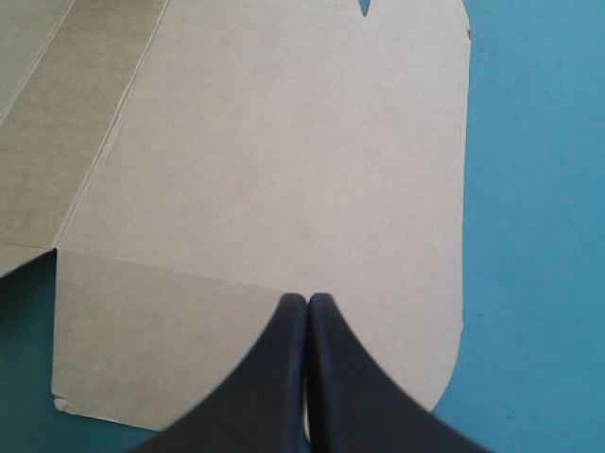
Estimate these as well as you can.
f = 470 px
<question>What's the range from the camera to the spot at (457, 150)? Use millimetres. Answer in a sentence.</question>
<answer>Seen from the camera, the spot at (457, 150) lies at a depth of 380 mm.</answer>
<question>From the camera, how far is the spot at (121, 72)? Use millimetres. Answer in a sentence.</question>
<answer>The spot at (121, 72) appears at a camera distance of 406 mm.</answer>
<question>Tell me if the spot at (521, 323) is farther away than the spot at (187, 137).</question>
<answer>no</answer>
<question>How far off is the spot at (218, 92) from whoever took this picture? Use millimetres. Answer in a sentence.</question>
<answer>The range from the camera to the spot at (218, 92) is 401 mm.</answer>
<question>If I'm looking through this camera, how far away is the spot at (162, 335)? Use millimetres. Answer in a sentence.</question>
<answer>The distance from the camera to the spot at (162, 335) comes out to 306 mm.</answer>
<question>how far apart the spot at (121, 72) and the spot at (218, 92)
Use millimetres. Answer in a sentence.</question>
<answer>The estimated distance from the spot at (218, 92) to the spot at (121, 72) is 87 mm.</answer>
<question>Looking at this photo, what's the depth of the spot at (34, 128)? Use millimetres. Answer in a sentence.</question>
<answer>The distance between the lens and the spot at (34, 128) is 376 mm.</answer>
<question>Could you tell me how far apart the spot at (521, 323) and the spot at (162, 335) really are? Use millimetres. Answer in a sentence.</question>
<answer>The distance separating the spot at (521, 323) and the spot at (162, 335) is roughly 239 mm.</answer>
